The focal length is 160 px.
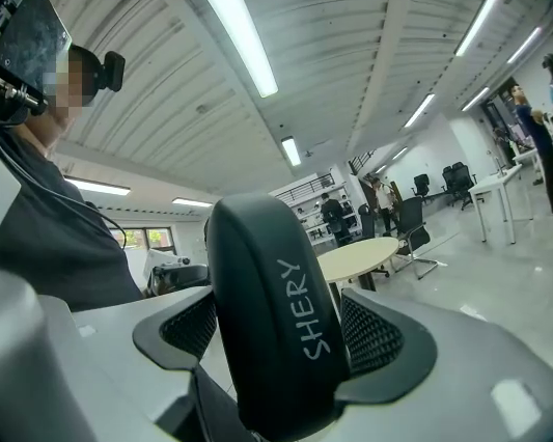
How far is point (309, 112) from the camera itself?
222.7cm

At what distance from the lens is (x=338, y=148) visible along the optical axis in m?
4.08

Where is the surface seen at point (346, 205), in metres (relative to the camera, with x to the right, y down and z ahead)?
(1.982, -0.418, 4.203)

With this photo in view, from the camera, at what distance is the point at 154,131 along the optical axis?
1472 millimetres

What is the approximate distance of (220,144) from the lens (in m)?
2.31

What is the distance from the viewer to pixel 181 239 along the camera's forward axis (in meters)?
4.54

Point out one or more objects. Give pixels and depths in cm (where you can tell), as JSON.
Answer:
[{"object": "black oblong case", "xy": [275, 335]}, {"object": "table", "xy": [358, 254], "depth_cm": 131.8}]

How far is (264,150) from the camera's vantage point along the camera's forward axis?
2987mm

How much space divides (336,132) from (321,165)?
4.514 feet

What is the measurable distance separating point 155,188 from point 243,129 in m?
2.17

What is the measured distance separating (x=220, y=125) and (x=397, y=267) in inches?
134.22

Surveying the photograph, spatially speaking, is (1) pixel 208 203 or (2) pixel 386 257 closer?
(2) pixel 386 257

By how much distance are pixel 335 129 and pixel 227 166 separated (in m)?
2.48

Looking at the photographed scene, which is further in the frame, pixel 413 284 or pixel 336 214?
pixel 336 214

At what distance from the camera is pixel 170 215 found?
4.36 metres

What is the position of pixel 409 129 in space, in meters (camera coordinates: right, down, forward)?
(4.335, -2.937, 3.643)

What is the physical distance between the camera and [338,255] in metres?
1.56

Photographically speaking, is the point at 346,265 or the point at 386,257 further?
the point at 346,265
